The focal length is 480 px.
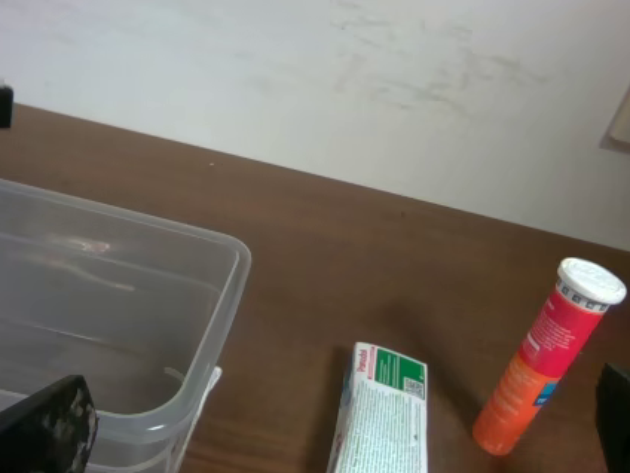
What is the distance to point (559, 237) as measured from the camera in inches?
25.05

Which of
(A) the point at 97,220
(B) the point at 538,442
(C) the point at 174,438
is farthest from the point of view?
(B) the point at 538,442

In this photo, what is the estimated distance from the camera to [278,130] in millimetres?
604

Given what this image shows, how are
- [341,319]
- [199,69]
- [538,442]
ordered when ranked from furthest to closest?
[199,69]
[341,319]
[538,442]

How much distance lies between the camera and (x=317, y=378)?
13.08 inches

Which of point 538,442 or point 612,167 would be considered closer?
point 538,442

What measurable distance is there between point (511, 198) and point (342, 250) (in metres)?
0.276

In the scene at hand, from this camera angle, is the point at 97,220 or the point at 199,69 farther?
the point at 199,69

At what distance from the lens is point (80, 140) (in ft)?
1.837

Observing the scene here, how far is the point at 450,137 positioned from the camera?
58.9cm

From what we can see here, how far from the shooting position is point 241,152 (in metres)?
0.623

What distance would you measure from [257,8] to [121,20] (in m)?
0.161

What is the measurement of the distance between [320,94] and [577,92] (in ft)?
0.988

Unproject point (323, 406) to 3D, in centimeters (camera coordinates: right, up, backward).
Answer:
(0.6, -11.0, -31.3)

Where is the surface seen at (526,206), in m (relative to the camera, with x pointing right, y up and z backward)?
(0.279, 0.040, -0.627)

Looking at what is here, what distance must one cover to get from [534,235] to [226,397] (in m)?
0.479

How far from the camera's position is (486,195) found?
2.047 ft

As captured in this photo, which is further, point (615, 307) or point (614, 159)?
point (614, 159)

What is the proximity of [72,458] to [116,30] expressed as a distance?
58.3 cm

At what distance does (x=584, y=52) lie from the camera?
52.5 cm

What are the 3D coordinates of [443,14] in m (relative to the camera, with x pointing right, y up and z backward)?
(0.142, 0.245, -0.521)

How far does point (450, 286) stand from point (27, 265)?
357 mm

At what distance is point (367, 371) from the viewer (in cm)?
30.6
